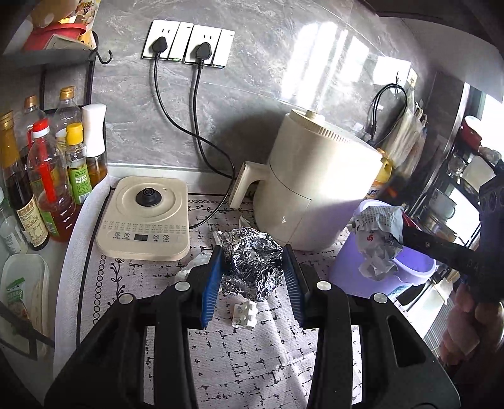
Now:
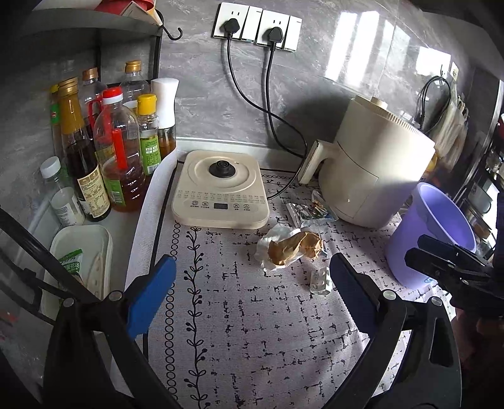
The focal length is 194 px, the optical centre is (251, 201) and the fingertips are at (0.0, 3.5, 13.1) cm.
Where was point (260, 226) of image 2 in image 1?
[180, 257]
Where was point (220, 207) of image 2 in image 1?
[140, 238]
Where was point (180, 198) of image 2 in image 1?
[105, 229]
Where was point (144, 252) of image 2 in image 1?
[73, 283]
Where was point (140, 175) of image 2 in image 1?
[70, 205]
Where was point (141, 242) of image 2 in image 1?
[71, 273]
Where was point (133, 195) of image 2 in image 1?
[66, 224]
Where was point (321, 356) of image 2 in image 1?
[248, 391]
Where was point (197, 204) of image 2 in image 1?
[119, 235]
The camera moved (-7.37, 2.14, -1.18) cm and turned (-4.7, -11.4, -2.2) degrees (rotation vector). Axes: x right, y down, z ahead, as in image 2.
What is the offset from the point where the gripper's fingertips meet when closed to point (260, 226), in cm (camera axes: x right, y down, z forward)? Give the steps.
In image 1: (180, 257)
Lens distortion: too large to triangulate
Depth by eye: about 32.5 cm
Right of the camera = (x - centre x) * depth / focal length = (260 - 251) * 32.5 / 194 = 1.5 cm
Down from the camera = (y - centre y) * depth / focal length = (226 - 201) * 32.5 / 194 = 4.2 cm
From the fingertips = (right, down, depth) - fingertips = (1.5, 4.2, 32.5) - (0.0, 3.5, 13.1) = (1.5, 0.7, 19.4) cm
Between the fingers? no
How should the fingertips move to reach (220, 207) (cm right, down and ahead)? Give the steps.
In image 1: (140, 238)
Lens distortion: too large to triangulate
Depth by eye: about 32.6 cm
Right of the camera = (x - centre x) * depth / focal length = (220 - 251) * 32.6 / 194 = -5.2 cm
Down from the camera = (y - centre y) * depth / focal length = (207 - 201) * 32.6 / 194 = 1.0 cm
From the fingertips = (right, down, depth) - fingertips = (-5.2, 1.0, 32.6) - (0.0, 3.5, 13.1) = (-5.2, -2.5, 19.5) cm
Between the fingers? no
